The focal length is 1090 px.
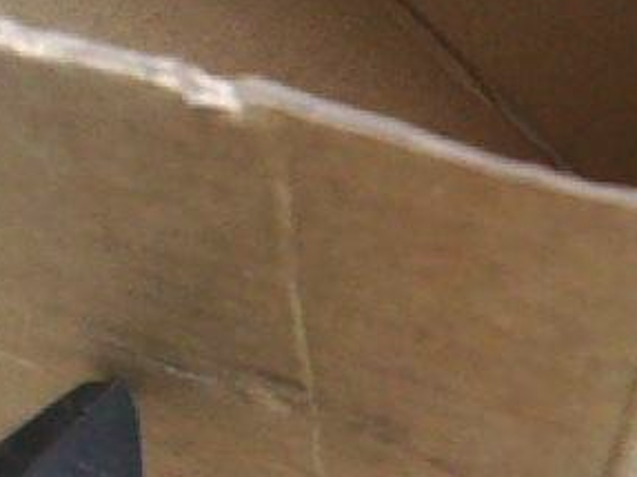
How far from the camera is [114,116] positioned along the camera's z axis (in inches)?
3.64

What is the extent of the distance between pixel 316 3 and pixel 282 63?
0.90 inches

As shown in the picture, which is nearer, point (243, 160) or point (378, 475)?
point (243, 160)

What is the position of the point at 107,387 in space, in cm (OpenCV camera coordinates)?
(-2.1, 1.5, 11.8)

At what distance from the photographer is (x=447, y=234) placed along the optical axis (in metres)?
0.09

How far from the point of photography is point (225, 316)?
10.9cm

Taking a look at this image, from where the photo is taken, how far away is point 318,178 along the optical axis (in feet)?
0.29

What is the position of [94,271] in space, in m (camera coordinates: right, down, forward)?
(-0.022, 0.003, 0.113)

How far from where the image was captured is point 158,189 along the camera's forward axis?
0.10 meters

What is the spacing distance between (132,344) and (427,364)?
0.117ft

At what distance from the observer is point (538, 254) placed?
0.08 meters

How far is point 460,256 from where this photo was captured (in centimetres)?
8.7

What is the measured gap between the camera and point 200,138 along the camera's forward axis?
0.09 metres

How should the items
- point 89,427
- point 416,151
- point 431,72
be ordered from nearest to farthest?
point 416,151
point 89,427
point 431,72

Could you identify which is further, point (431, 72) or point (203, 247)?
point (431, 72)

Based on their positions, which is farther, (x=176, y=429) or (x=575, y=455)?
(x=176, y=429)

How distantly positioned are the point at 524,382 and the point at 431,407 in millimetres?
12

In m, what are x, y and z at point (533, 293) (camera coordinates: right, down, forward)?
(0.017, 0.005, 0.087)

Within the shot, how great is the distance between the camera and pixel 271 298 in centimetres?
10.3

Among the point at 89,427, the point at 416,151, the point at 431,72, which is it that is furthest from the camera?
the point at 431,72

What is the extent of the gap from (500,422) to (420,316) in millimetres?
15

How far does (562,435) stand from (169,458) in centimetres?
5.6
